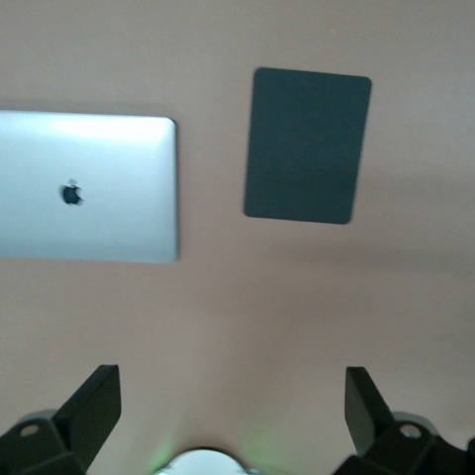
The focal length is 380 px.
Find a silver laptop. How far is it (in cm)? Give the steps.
Location: (60, 185)
Endpoints: (61, 258), (66, 114)
Size in pixels = √((66 - 61)² + (258 - 114)²) = 144 px
Real size ≈ 21.4 cm
Depth = focal length × real size / size in pixels = 380 × 21.4 / 144 = 56.5 cm
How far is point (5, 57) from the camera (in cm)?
51.2
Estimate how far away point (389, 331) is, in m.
0.639
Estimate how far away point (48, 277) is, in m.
0.602
